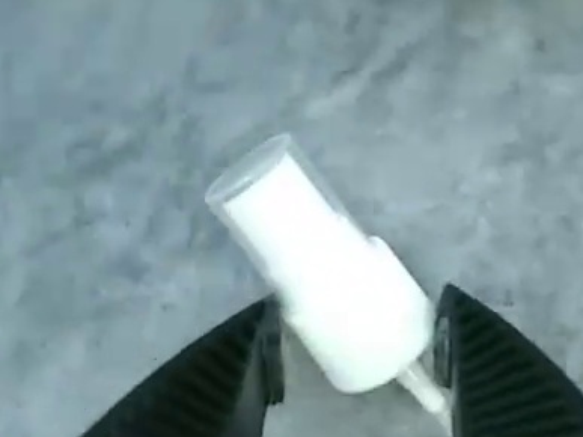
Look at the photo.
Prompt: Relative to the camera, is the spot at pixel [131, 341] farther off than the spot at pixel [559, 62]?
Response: yep

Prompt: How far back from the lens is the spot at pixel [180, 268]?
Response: 0.13 m

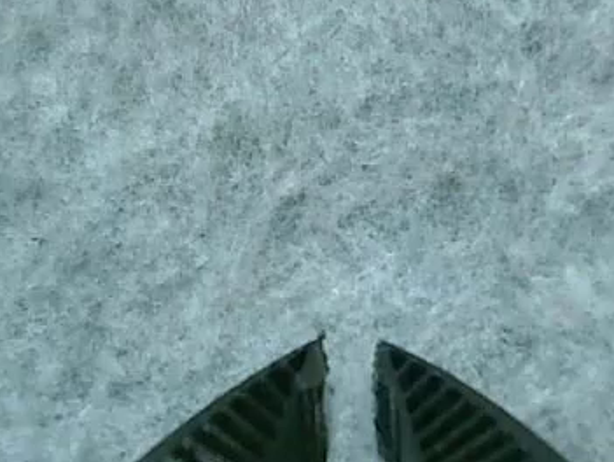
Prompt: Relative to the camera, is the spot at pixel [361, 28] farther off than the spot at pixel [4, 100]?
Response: nope

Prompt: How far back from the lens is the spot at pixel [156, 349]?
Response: 0.15 m

